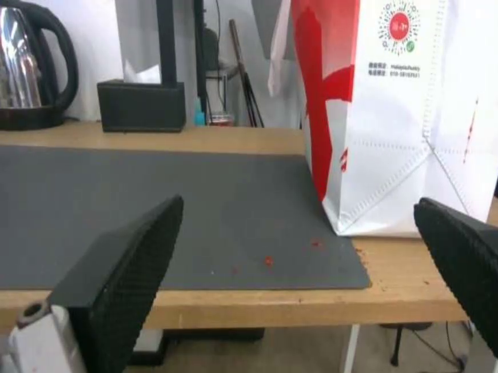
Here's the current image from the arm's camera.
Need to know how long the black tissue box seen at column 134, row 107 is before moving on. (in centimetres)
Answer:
21.3 cm
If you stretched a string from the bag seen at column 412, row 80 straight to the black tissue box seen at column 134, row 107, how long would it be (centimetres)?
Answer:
68.6 cm
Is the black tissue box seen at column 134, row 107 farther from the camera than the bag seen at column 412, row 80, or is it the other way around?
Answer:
the black tissue box
